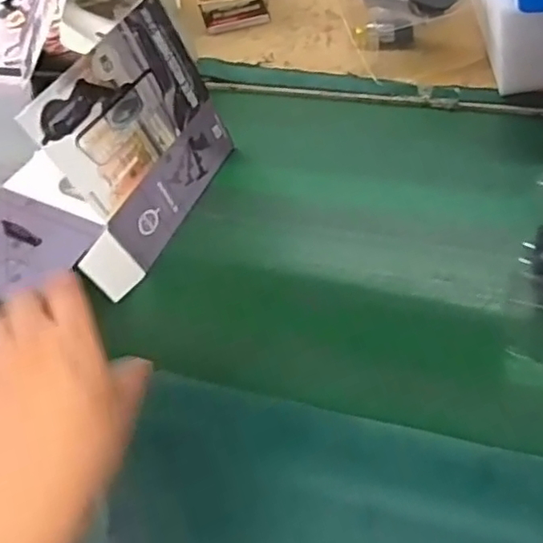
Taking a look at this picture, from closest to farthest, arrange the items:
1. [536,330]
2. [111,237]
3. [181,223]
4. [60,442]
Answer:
1. [60,442]
2. [536,330]
3. [111,237]
4. [181,223]

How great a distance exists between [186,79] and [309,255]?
0.242m

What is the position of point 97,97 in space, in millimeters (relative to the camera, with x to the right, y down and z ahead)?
(-167, -171, 627)

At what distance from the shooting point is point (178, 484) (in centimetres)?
60.0

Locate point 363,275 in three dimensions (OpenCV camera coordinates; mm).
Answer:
(99, 2, 680)

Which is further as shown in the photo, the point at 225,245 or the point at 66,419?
the point at 225,245

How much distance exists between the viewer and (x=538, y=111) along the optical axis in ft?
2.413

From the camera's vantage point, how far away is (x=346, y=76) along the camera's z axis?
0.827 meters

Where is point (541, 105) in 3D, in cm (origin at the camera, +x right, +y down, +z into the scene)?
(33.6, -20.4, 73.6)

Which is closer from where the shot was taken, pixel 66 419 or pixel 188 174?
pixel 66 419

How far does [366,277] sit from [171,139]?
266 millimetres

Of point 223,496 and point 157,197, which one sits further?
point 157,197

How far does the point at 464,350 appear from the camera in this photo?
24.64 inches

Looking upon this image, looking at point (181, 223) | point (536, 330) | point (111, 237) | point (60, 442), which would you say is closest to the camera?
point (60, 442)

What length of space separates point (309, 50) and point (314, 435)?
1.760 ft

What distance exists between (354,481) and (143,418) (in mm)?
190

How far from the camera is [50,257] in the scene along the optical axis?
27.03 inches

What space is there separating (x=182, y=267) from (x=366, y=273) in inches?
8.26

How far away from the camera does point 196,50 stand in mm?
957

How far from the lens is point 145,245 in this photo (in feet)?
2.422

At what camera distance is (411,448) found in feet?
1.883

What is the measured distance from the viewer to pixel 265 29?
0.954m

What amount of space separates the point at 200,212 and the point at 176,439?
0.277 m
